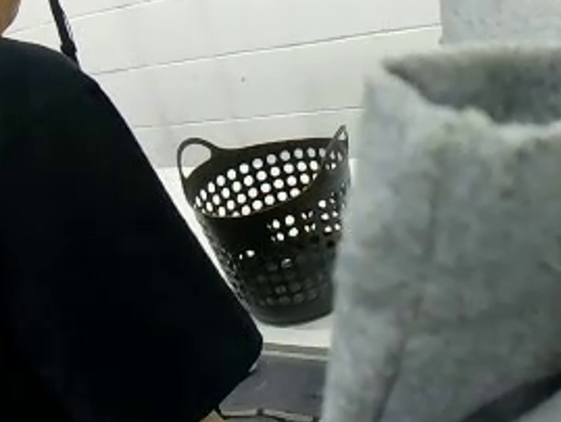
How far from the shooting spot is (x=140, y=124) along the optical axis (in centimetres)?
233.8

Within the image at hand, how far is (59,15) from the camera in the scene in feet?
5.80

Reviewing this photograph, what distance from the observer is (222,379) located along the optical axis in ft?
1.49

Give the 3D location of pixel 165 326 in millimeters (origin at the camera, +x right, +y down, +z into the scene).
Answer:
(-68, 69, 442)

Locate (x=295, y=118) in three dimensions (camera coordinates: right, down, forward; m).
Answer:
(0.038, -0.251, 2.039)

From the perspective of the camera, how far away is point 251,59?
202.4 cm

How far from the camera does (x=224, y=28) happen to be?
201.6 cm

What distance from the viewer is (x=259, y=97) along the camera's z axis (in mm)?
2063

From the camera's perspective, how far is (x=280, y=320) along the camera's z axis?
3.500 ft

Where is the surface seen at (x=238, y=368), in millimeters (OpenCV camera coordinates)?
(-27, 98, 462)

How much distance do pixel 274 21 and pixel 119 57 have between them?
1.882 feet

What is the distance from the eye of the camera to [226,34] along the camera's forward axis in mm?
2025

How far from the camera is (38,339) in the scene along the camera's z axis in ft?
1.42
